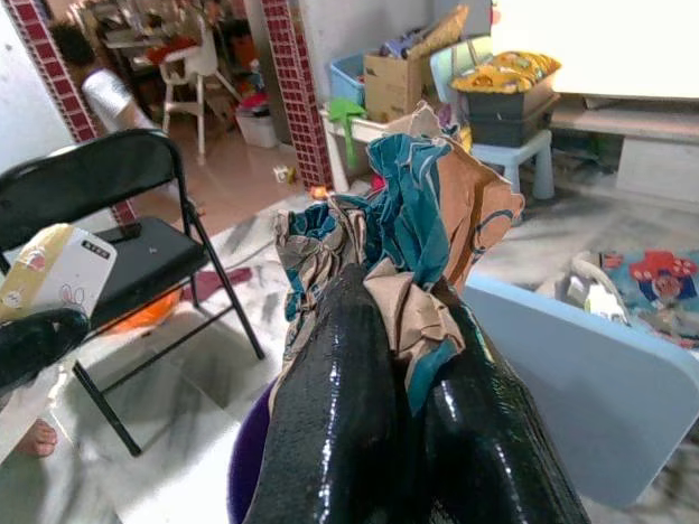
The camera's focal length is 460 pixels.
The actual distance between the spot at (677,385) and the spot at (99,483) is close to 117.5cm.
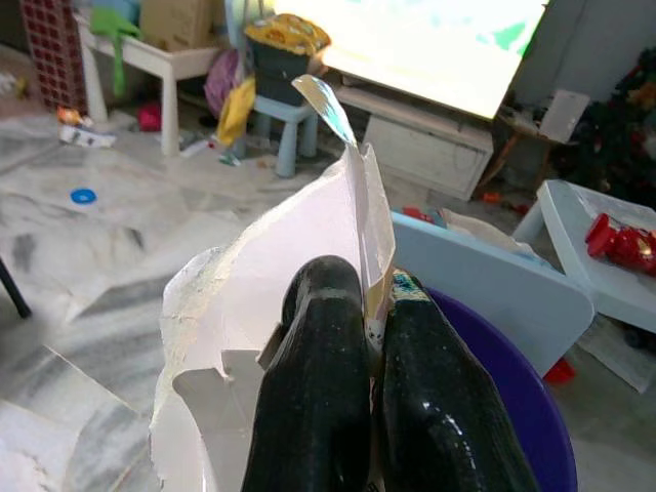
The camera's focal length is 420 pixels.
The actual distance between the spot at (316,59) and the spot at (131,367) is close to 125.4cm.
